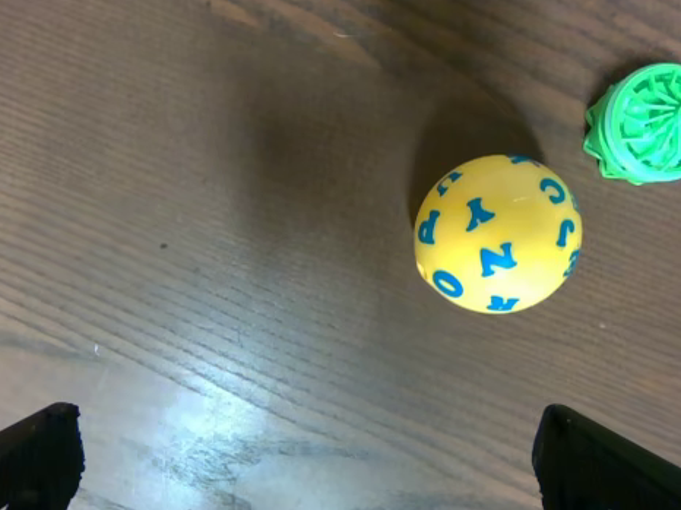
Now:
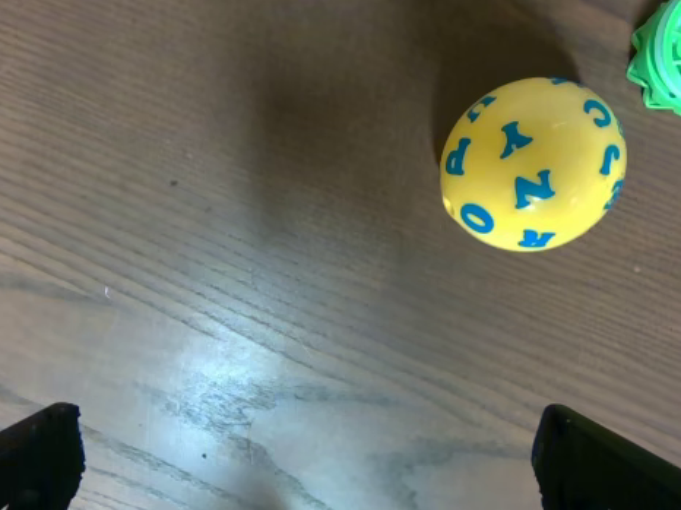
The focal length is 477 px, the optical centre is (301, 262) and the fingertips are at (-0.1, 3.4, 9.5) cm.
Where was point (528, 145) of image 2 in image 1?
[491, 220]
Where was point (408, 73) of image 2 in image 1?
[384, 145]
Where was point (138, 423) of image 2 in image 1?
[123, 479]
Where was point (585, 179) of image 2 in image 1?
[543, 250]
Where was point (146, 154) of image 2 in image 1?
[138, 218]
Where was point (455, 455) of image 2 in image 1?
[436, 509]
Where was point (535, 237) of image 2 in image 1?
[501, 302]
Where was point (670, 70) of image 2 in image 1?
[619, 147]
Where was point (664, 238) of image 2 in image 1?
[625, 297]
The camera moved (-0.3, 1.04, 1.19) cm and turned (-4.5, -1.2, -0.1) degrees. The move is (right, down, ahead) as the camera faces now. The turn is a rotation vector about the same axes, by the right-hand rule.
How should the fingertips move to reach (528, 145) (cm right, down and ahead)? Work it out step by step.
Same point in image 1: (491, 220)
Lens distortion: small
Without the rotation = (491, 220) rotated by (4.5, 1.2, 0.1) degrees = (505, 182)
Disparity in y = 182 - 145 = 37 px
Pixels from centre = 182 - 262 = -80 px
Depth = (focal length × move down - pixels from centre × move ahead) / disparity = (477 × 1.04 - (-80) × 1.19) / 37 = (496.08 - (-95.2)) / 37 = 591.28 / 37 = 16.0 cm
Right of the camera = (x - centre x) × depth / focal length = (528 - 301) × 16.0 / 477 = 7.6 cm
Down from the camera = (y - centre y) × depth / focal length = (145 - 262) × 16.0 / 477 = -3.9 cm
Offset = (right, down, depth) - fingertips = (7.6, -3.9, 16.0) - (-0.1, 3.4, 9.5) = (7.7, -7.3, 6.5) cm
Would closing now pinch that exact spot? no
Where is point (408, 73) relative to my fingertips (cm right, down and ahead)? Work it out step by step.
Same point in image 1: (384, 145)
Lens distortion: small
Without the rotation = (384, 145) rotated by (4.5, 1.2, 0.1) degrees = (397, 104)
Disparity in y = 104 - 73 = 31 px
Pixels from centre = 104 - 262 = -158 px
Depth = (focal length × move down - pixels from centre × move ahead) / disparity = (477 × 1.04 - (-158) × 1.19) / 31 = (496.08 - (-188.02)) / 31 = 684.1 / 31 = 22.1 cm
Right of the camera = (x - centre x) × depth / focal length = (408 - 301) × 22.1 / 477 = 5.0 cm
Down from the camera = (y - centre y) × depth / focal length = (73 - 262) × 22.1 / 477 = -8.8 cm
Offset = (right, down, depth) - fingertips = (5.0, -8.8, 22.1) - (-0.1, 3.4, 9.5) = (5.1, -12.2, 12.6) cm
Would closing now pinch that exact spot? no
